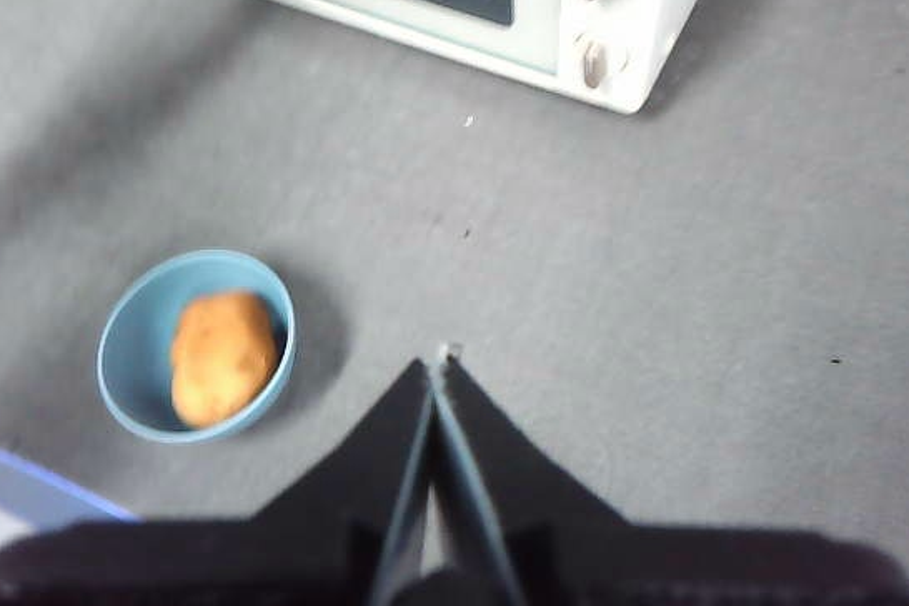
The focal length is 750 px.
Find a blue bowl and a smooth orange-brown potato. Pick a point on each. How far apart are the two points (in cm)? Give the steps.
Blue bowl: pixel (139, 332), depth ≈ 48.6 cm
Smooth orange-brown potato: pixel (223, 357), depth ≈ 45.2 cm
Gap in the image plane ≈ 6.5 cm
Depth gap = 48.6 - 45.2 = 3.4 cm
Straight-line distance = √(gap in the image plane² + depth gap²) = √(6.5² + 3.4²) = 7.3 cm
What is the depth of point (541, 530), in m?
0.07
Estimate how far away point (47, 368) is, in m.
0.52
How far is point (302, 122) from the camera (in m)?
0.60
